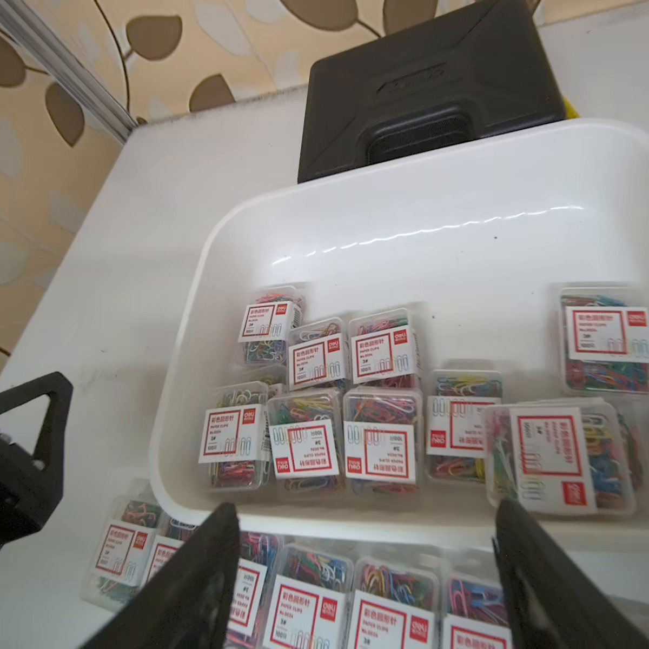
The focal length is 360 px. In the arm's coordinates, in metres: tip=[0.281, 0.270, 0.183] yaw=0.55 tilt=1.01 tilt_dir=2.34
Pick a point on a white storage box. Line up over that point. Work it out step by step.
White storage box: at (452, 242)
Spot straight below the gripper: (432, 532)
Error right in the picture ≈ 0.027 m
Error up in the picture ≈ 0.212 m
Picture right, in the arm's axes = (cos(yaw), sin(yaw)) = (cos(0.55), sin(0.55)) = (0.853, 0.523)
Picture up, in the arm's axes = (-sin(yaw), cos(yaw)) = (-0.523, 0.853)
Move = error right × picture right + error up × picture up = 0.027 × (0.853, 0.523) + 0.212 × (-0.523, 0.853) = (-0.088, 0.195) m
Goal = tip + move = (0.281, 0.270) + (-0.088, 0.195) = (0.193, 0.465) m
Length of the move = √((-0.088)² + 0.195²) = 0.214 m
Lined up before the move (within 0.02 m)? 0.214 ≥ 0.02, so no
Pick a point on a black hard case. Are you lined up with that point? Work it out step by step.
Black hard case: at (426, 84)
Spot straight below the gripper: (432, 532)
Error right in the picture ≈ 0.024 m
Error up in the picture ≈ 0.344 m
Picture right, in the arm's axes = (cos(yaw), sin(yaw)) = (cos(0.55), sin(0.55)) = (0.853, 0.523)
Picture up, in the arm's axes = (-sin(yaw), cos(yaw)) = (-0.523, 0.853)
Move = error right × picture right + error up × picture up = 0.024 × (0.853, 0.523) + 0.344 × (-0.523, 0.853) = (-0.159, 0.306) m
Goal = tip + move = (0.281, 0.270) + (-0.159, 0.306) = (0.122, 0.576) m
Length of the move = √((-0.159)² + 0.306²) = 0.345 m
Lined up (within 0.02 m)? 0.345 ≥ 0.02, so no
